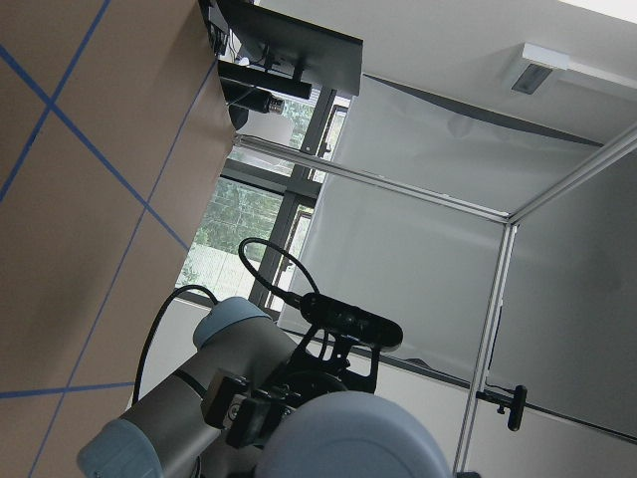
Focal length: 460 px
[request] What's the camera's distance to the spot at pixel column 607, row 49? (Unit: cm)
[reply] 225.4cm.
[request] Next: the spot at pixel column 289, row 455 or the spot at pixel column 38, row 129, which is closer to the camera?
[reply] The spot at pixel column 289, row 455.
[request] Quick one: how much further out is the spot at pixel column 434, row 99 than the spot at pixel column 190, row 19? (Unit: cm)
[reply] 211.9cm.
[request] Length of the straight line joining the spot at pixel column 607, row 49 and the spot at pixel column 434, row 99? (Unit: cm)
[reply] 102.6cm.
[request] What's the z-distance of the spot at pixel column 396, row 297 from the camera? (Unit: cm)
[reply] 266.0cm.
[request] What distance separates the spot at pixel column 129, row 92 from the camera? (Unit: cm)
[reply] 79.0cm.
